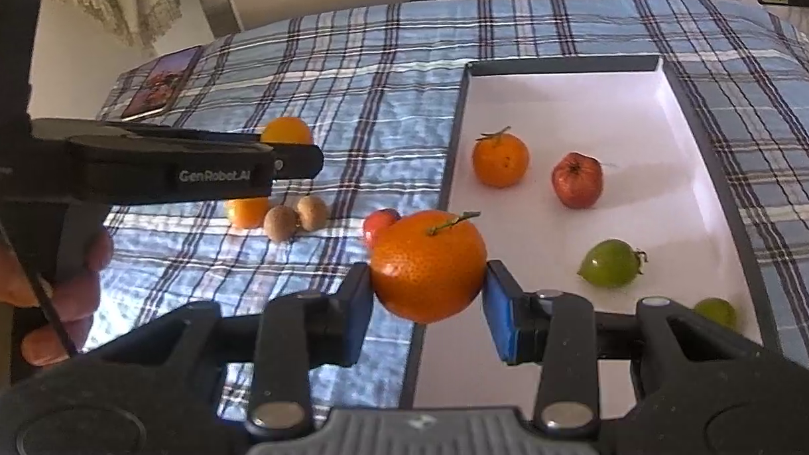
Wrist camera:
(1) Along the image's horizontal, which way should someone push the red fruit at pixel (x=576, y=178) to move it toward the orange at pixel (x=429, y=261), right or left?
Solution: Left
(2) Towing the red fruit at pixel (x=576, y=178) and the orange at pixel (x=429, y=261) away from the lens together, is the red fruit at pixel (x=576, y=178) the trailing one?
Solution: No
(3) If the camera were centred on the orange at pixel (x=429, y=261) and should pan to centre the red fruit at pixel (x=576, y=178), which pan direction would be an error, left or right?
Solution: Left
